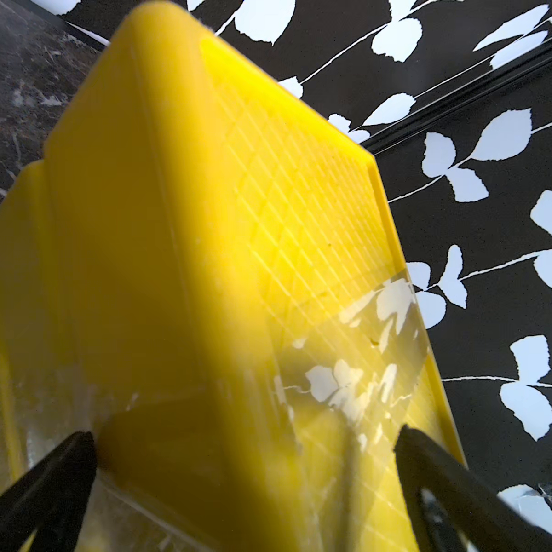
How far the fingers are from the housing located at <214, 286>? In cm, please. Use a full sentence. The Euclidean distance from the gripper fingertips to the housing located at <214, 286> is 5.6 cm.
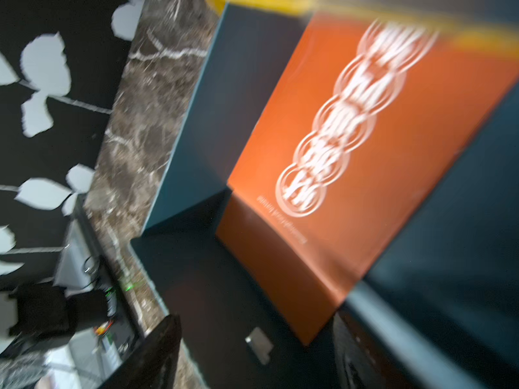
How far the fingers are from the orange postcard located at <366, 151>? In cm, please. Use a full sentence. The Euclidean distance from the gripper fingertips to the orange postcard located at <366, 151> is 12.8 cm.
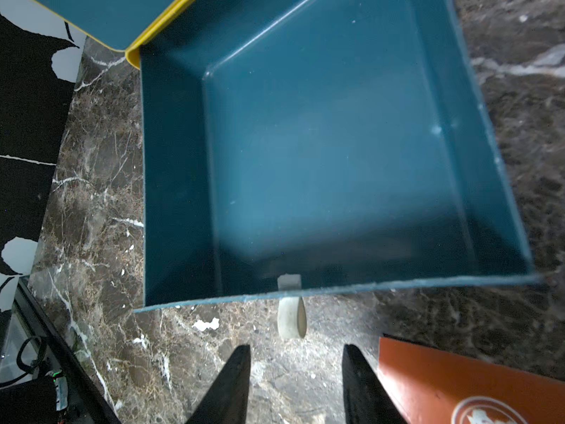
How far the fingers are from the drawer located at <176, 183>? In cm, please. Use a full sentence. The Euclidean distance from the gripper fingertips to the drawer located at <176, 183> is 14.4 cm.
